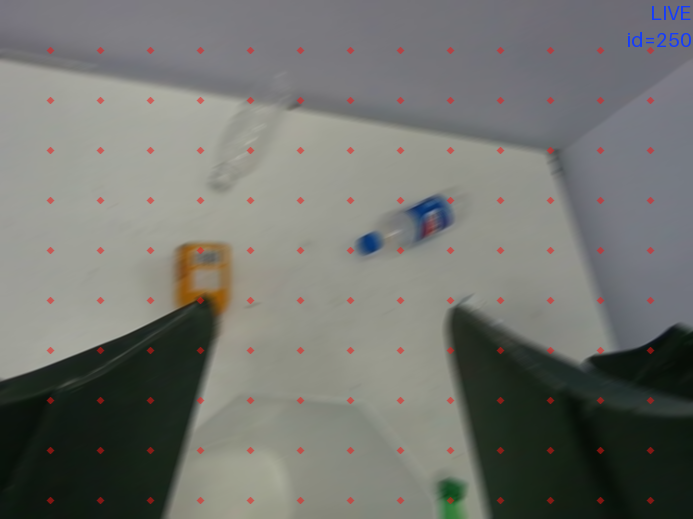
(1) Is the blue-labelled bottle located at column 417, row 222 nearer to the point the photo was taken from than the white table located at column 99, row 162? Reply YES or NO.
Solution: NO
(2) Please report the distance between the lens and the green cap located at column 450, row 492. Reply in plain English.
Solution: The green cap located at column 450, row 492 sits about 56.1 cm away.
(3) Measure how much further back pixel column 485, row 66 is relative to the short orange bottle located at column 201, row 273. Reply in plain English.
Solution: Pixel column 485, row 66 is 21.0 cm farther back.
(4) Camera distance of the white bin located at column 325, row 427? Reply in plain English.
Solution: I'd say 36.0 cm.
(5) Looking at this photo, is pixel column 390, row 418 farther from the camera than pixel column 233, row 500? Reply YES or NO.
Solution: YES
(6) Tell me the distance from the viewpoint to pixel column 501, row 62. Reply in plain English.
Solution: It's roughly 71.5 cm from the lens.
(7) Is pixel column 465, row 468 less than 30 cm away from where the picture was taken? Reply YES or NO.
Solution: NO
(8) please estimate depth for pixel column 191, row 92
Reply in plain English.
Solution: 67.2 cm, roughly.
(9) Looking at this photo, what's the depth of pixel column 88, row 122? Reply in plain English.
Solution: Around 58.9 cm.
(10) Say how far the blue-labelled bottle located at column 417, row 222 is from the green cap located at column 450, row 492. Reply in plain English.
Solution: approx 39.1 cm
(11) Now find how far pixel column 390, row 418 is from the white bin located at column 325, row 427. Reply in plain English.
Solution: Roughly 27.0 cm.
